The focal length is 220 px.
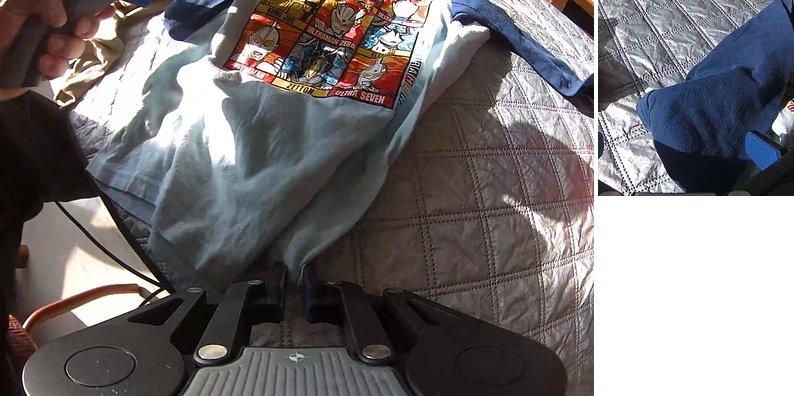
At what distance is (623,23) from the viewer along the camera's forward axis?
10.23 inches

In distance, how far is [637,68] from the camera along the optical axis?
0.23 meters

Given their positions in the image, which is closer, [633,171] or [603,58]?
[633,171]

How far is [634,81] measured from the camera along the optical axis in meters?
0.22

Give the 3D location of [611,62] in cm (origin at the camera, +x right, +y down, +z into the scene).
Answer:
(-9.4, -3.9, 23.1)

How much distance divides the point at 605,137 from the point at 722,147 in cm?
11.2

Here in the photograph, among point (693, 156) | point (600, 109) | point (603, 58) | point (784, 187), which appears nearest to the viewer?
point (784, 187)

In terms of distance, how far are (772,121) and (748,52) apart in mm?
78

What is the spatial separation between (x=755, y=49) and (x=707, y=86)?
0.08 meters

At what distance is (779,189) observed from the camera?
0.211 feet

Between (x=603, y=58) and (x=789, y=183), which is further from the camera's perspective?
(x=603, y=58)

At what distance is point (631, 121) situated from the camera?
0.20 metres

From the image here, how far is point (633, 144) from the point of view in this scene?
195 millimetres

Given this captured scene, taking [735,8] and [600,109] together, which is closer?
[600,109]

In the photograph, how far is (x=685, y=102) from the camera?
0.17 metres

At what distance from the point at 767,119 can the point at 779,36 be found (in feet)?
0.34

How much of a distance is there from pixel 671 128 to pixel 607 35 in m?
0.16

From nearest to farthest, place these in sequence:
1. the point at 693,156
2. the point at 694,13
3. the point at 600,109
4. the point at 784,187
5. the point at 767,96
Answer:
the point at 784,187 < the point at 693,156 < the point at 767,96 < the point at 600,109 < the point at 694,13

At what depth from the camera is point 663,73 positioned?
233mm

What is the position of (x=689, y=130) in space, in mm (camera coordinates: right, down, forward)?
(-5, 24, 161)

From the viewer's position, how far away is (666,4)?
28.4cm

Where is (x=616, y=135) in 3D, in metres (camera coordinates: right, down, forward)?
(-0.075, 0.037, 0.198)
